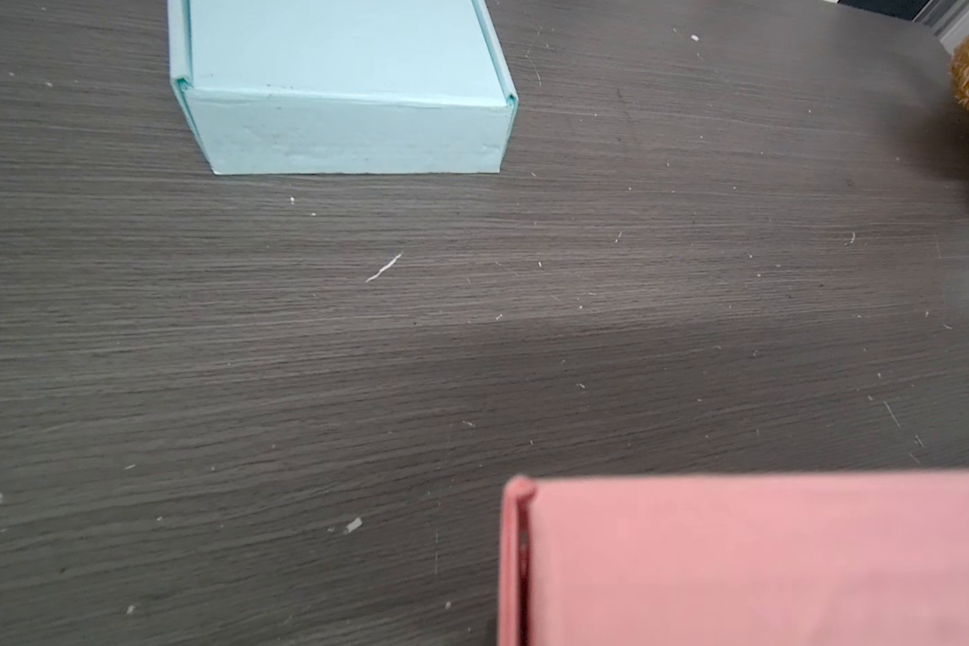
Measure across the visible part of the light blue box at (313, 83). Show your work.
Physical size ≈ 15.3 cm
Edges: (172, 83), (512, 83)
Apparent size = 512 − 172 = 340 px
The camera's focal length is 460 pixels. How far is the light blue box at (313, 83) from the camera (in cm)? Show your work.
Depth = focal length × physical size ÷ apparent size = 460 × 15.3 ÷ 340 = 20.7 cm
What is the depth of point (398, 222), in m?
0.242
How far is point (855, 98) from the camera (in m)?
0.438
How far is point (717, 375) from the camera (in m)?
0.260
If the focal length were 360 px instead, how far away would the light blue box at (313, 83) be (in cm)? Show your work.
Depth = focal length × physical size ÷ apparent size = 360 × 15.3 ÷ 340 = 16.2 cm
